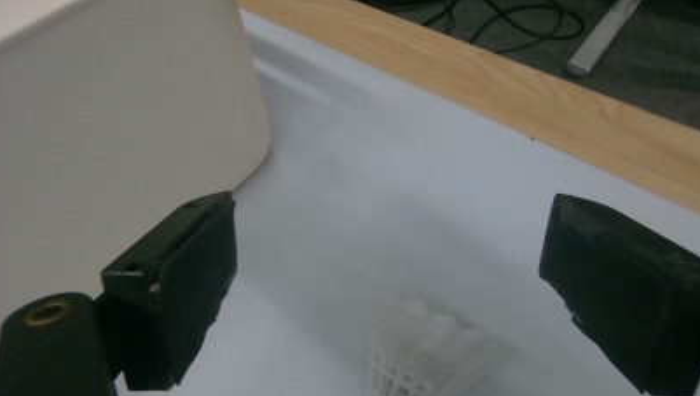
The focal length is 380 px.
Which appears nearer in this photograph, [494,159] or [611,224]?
[611,224]

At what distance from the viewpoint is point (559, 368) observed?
18.8cm

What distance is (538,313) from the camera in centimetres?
20.3

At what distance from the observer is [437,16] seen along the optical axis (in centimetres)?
137.5

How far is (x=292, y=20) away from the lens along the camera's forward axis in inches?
15.21

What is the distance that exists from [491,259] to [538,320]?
39 millimetres

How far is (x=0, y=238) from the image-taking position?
0.456 feet

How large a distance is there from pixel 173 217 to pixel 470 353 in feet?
0.55

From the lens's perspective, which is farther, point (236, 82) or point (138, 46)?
point (236, 82)

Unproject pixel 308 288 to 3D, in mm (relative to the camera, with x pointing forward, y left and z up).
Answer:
(216, 24, -51)

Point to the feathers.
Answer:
(426, 355)

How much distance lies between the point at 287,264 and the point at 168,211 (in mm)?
71

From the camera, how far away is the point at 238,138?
0.22 meters

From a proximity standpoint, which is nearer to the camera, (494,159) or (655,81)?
(494,159)

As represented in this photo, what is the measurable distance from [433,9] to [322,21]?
1190 mm

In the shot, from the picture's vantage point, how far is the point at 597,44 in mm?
1184

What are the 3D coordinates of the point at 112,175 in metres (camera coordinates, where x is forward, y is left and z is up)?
(0.162, 0.102, 0.010)

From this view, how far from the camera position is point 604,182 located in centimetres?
24.3
